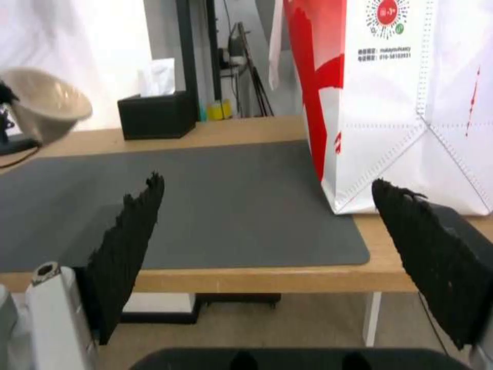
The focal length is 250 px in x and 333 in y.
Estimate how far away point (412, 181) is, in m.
0.327
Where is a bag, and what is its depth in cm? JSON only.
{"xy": [396, 72], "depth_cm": 30.2}
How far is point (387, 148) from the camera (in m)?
0.323
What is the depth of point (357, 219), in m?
0.358
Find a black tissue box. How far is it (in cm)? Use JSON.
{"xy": [165, 116], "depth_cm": 75.3}
